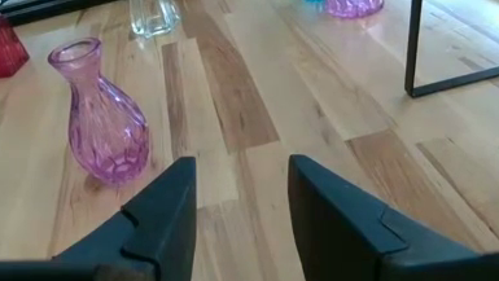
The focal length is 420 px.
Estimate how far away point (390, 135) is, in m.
0.32
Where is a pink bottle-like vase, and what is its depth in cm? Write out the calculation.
Location: (108, 122)
Edge pixels: (77, 40), (124, 182)
Size in pixels = √((124 − 77)² + (182 − 40)²) = 150 px
Real size ≈ 11.1 cm
Depth = focal length × real size ÷ size in pixels = 420 × 11.1 ÷ 150 = 31.1 cm
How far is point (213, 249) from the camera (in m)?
0.27
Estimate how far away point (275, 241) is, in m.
0.26
